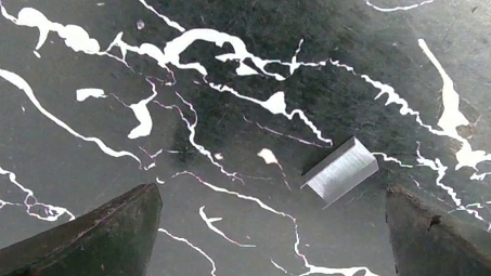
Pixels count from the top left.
Please check if the fingers are aligned to the short staple strip within 10 mm.
1) No 2) Yes
1
How far in front of the tool tip does the short staple strip sit along the tool axis, ignoring sideways offset?
11 mm
